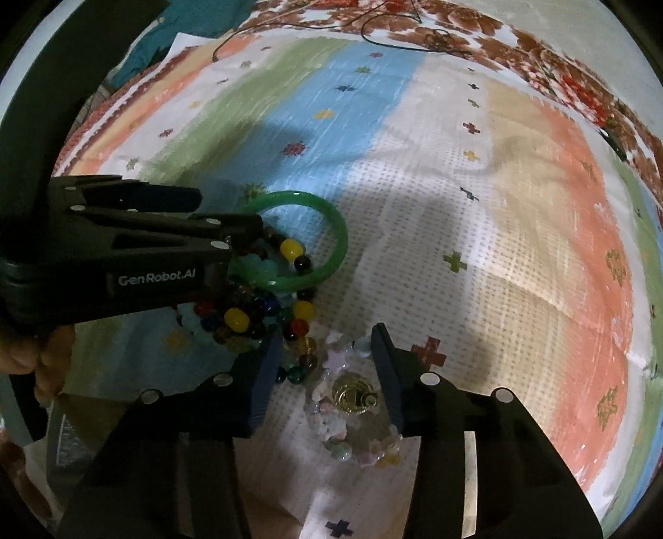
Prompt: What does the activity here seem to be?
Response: Picking up or sorting bracelets with grippers.

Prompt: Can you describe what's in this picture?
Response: Black grippers, one held by a person's hand, are positioned over a striped cloth with beaded jewelry and a green ring-shaped bangle on it.

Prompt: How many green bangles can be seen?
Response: There is one green bangle.

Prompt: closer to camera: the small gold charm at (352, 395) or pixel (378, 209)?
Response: the small gold charm at (352, 395)

